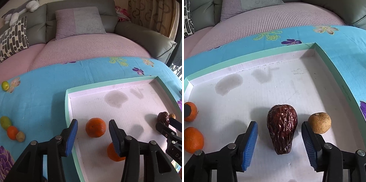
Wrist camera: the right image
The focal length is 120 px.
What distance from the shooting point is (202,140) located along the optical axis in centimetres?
12.8

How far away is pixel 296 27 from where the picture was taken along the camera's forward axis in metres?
0.31

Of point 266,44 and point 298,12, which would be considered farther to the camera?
point 298,12

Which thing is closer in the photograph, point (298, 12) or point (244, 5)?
point (298, 12)

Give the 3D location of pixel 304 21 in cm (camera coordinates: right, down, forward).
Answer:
(10.5, -25.5, 35.9)

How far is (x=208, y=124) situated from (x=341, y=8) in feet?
2.01

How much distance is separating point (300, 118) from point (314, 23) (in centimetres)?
37.0

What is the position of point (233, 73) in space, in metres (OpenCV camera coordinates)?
(-0.085, -0.036, 0.222)

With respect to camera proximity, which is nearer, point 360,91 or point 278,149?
point 278,149

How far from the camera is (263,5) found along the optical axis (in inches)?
21.67

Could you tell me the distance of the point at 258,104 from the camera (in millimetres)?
165

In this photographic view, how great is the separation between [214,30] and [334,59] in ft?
1.88

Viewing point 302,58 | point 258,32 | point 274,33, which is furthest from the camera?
point 258,32

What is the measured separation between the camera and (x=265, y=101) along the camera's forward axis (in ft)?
0.55

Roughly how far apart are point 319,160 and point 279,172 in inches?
2.55

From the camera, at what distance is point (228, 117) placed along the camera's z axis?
0.16m

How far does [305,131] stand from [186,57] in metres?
0.64

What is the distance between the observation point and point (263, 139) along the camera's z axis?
133mm

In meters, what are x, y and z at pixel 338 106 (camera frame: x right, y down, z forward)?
(0.087, 0.020, 0.141)

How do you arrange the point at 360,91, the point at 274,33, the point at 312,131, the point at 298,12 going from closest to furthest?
the point at 312,131 < the point at 360,91 < the point at 274,33 < the point at 298,12

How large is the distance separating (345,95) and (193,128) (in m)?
0.21

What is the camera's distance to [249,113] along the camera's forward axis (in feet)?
0.52

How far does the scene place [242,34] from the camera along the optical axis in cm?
37.1
